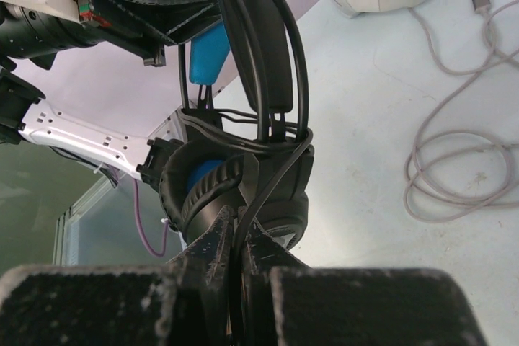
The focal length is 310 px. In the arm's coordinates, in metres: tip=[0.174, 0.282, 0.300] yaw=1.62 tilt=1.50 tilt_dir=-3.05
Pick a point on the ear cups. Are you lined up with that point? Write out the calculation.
Ear cups: at (238, 191)
Where the gripper would land if lowered vertically: (392, 308)
Offset right in the image ≈ -0.024 m
Offset up in the image ≈ 0.036 m
Image right, in the arm's axes = (cos(yaw), sin(yaw)) = (cos(1.62), sin(1.62)) = (-0.049, 0.999)
Image up, in the arm's axes = (-sin(yaw), cos(yaw)) = (-0.999, -0.049)
Move = offset right * image right + offset up * image up = -0.024 * (-0.049, 0.999) + 0.036 * (-0.999, -0.049) = (-0.035, -0.026) m
Target = tip + move = (0.174, 0.282) + (-0.035, -0.026) = (0.139, 0.256) m
Distance to move = sqrt((-0.035)^2 + (-0.026)^2) = 0.044 m
Lined up (within 0.02 m)? 0.044 >= 0.02, so no
